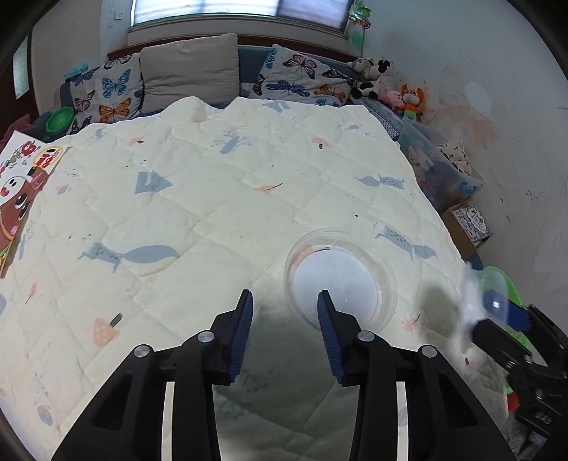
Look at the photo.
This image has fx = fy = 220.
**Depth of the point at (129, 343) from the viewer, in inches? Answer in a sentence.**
The depth of the point at (129, 343) is 4.5 inches.

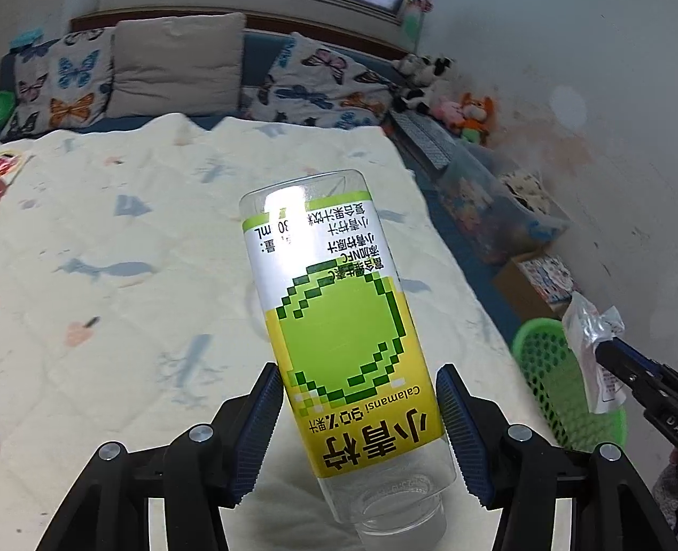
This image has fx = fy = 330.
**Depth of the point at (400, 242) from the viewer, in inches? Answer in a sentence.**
The depth of the point at (400, 242) is 15.4 inches.

